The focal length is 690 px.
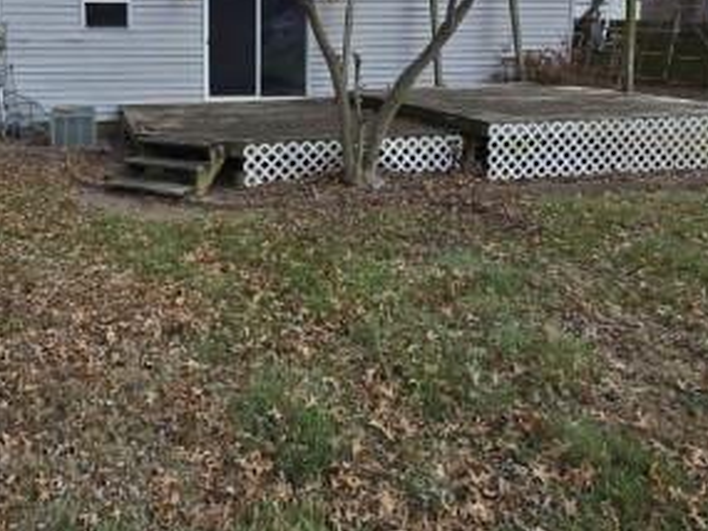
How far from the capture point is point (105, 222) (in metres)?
5.33

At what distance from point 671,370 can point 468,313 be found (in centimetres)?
99

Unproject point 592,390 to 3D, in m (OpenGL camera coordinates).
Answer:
(1.04, -0.53, -3.58)

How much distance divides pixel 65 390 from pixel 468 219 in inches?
150

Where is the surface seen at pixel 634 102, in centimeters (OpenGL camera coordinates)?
(336, 208, -903)

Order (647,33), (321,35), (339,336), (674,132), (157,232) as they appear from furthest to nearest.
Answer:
1. (647,33)
2. (674,132)
3. (321,35)
4. (157,232)
5. (339,336)

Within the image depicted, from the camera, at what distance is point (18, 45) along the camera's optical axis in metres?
8.42

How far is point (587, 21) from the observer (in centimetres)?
1444

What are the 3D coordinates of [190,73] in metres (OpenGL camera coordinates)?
(-2.44, 2.86, -9.64)

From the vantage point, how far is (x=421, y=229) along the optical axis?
571 centimetres

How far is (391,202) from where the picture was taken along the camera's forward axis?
642cm

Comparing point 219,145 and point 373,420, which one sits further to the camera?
point 219,145

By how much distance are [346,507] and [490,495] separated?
54 centimetres

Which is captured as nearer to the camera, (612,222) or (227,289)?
(227,289)

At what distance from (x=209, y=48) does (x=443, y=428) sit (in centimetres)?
798

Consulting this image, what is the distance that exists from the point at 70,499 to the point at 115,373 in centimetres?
89

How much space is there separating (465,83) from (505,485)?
1022 centimetres

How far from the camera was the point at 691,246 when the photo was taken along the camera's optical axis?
18.1 ft

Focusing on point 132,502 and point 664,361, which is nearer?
point 132,502

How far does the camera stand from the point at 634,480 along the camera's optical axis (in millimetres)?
2995

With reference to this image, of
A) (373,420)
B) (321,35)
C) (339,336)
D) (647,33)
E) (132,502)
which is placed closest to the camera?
(132,502)

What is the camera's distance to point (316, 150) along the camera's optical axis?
23.2 ft

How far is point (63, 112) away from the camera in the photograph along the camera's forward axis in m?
7.93
